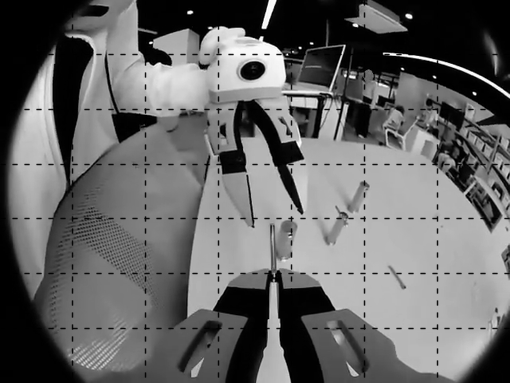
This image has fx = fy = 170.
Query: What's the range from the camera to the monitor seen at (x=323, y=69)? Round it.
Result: 57 centimeters
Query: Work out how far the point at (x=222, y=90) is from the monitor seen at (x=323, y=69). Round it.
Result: 71 centimeters
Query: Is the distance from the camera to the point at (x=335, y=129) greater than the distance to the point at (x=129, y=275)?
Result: yes
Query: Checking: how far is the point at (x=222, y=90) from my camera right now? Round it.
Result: 13 centimeters
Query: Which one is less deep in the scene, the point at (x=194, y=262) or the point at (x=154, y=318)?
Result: the point at (x=154, y=318)
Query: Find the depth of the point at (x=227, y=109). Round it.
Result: 15 centimeters
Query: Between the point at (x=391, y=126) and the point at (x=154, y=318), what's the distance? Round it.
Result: 324 centimeters
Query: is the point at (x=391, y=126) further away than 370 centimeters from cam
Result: no
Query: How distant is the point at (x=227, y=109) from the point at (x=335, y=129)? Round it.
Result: 210 centimeters
